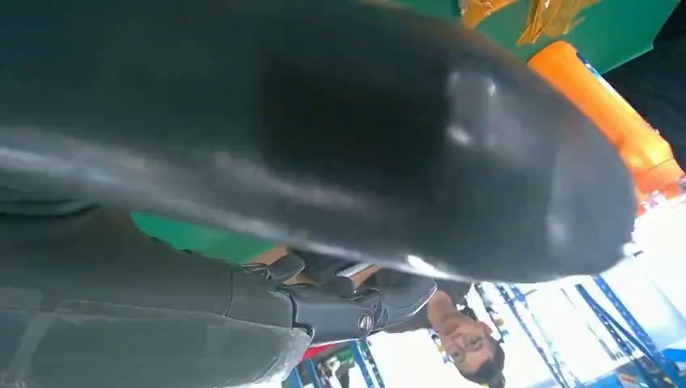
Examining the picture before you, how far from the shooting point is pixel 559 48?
0.560 m

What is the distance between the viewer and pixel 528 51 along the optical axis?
557mm

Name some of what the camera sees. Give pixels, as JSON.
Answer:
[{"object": "orange bottle", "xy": [614, 121]}]
